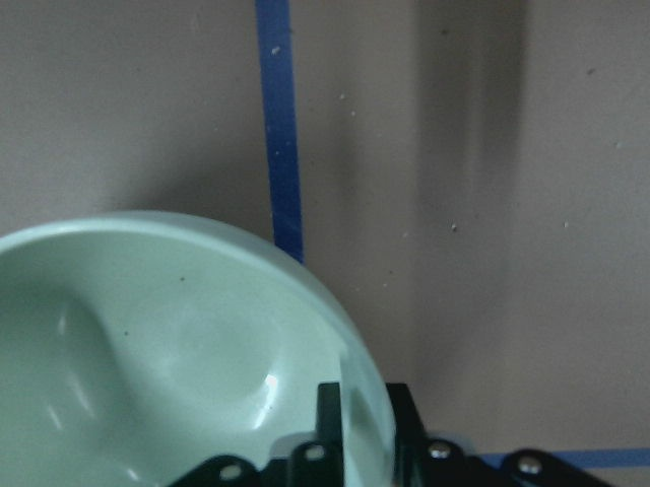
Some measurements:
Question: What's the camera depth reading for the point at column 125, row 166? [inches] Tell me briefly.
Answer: Close to 6.2 inches.

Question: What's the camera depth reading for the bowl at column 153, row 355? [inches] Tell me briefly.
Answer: Close to 6.9 inches.

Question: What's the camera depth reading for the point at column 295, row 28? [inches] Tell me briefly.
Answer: Close to 5.6 inches.

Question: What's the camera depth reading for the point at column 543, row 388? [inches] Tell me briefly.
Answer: Close to 7.3 inches.

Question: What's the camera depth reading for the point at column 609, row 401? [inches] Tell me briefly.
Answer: Close to 7.4 inches.

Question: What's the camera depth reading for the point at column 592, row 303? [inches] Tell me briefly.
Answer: Close to 6.8 inches.

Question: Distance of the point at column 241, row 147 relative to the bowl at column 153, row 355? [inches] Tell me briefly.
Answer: ~3.3 inches

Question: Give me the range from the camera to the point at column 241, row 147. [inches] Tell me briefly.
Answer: The point at column 241, row 147 sits about 6.1 inches away.

